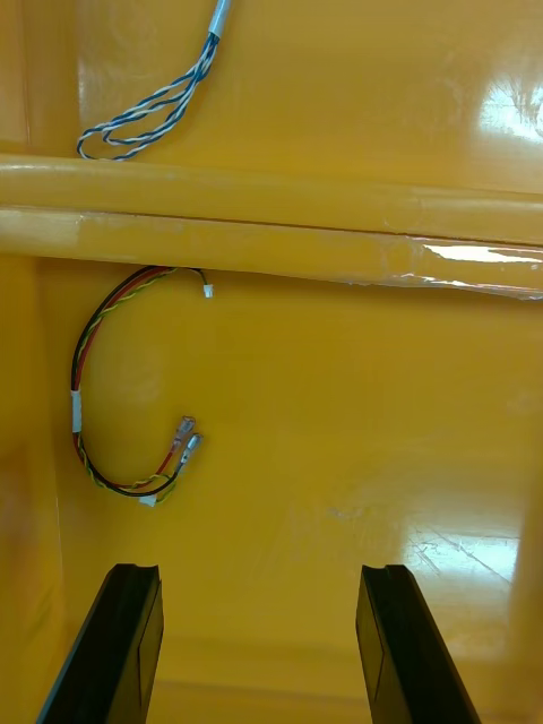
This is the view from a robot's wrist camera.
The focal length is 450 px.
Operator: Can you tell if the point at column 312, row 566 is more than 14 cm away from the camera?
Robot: yes
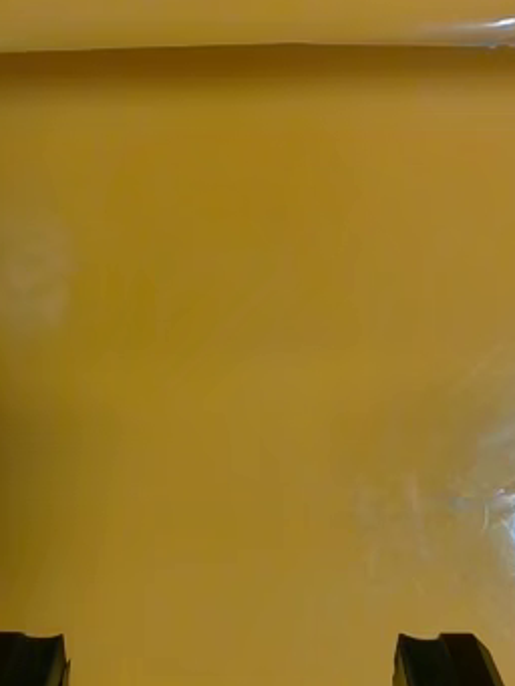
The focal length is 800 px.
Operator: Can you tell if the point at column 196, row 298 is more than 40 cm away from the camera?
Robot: no
